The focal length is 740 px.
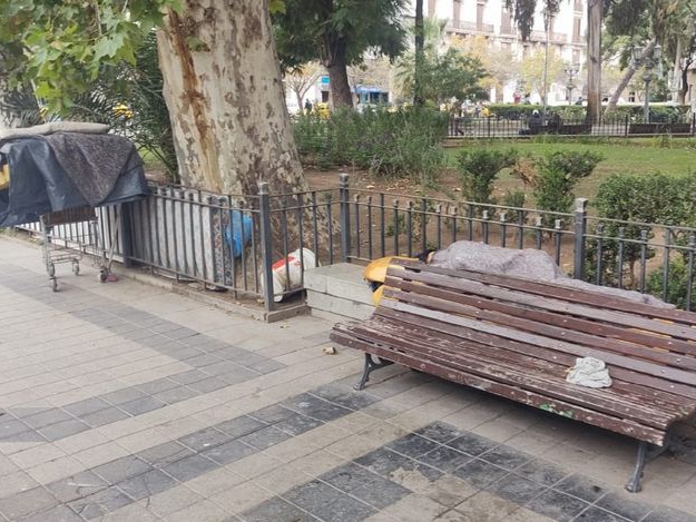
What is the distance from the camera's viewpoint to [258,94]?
7714 millimetres

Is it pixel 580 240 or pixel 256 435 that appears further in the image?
pixel 580 240

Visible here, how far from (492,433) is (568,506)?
867 mm

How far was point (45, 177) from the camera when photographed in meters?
7.41

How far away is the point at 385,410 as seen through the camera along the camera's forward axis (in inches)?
188

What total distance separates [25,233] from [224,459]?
28.6 feet

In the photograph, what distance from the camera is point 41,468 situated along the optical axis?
13.4ft

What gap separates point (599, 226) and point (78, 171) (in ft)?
16.8

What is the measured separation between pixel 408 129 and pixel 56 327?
7536 mm

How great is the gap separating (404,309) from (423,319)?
0.61 feet

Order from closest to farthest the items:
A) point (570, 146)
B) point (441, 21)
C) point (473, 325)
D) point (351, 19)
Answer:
point (473, 325)
point (351, 19)
point (570, 146)
point (441, 21)

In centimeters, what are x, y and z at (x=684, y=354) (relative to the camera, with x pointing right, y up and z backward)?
(174, -48, -383)

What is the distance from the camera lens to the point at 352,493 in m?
3.74

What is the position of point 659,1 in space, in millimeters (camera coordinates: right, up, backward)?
(14379, 11966, -34201)

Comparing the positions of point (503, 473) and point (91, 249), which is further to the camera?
point (91, 249)

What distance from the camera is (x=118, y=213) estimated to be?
27.8ft

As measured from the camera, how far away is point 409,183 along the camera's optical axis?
11.9 m

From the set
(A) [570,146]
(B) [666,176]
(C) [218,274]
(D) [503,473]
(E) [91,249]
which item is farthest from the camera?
(A) [570,146]

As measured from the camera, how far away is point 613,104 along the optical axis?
4177 cm

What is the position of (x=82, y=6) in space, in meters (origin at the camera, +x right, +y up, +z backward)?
(-2.69, 2.59, -7.51)

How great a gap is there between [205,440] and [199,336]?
2100 millimetres

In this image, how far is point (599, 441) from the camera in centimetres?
427

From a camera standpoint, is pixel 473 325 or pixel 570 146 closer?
pixel 473 325
